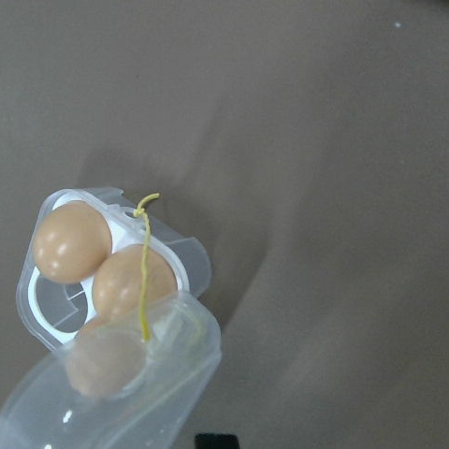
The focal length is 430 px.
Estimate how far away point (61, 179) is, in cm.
28.9
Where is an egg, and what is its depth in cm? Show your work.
Location: (72, 238)
Endpoints: (42, 274), (98, 212)
Apparent size = √((98 − 42)² + (274 − 212)²) = 84 px
Physical size ≈ 4.4 cm
Depth = focal length × physical size / apparent size = 430 × 4.4 / 84 = 22.5 cm
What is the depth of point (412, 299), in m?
0.20
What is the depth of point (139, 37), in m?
0.24
